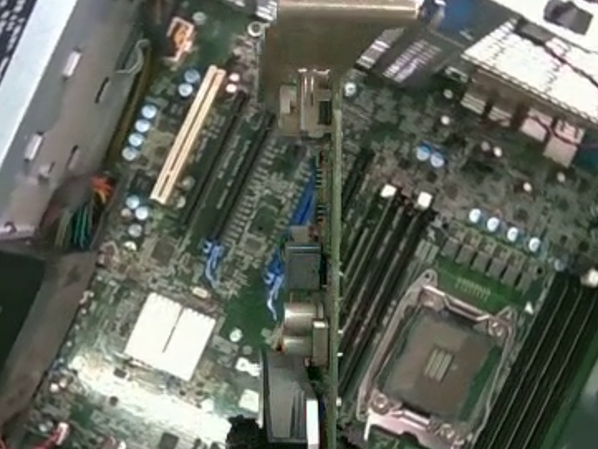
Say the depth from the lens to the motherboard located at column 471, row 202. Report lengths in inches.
The camera is 15.8 in from the motherboard located at column 471, row 202.
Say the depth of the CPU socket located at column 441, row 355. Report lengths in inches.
The camera is 15.8 in from the CPU socket located at column 441, row 355.
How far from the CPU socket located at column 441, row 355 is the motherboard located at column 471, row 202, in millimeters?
96 mm
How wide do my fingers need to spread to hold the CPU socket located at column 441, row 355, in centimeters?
Looks like 8.0 cm.
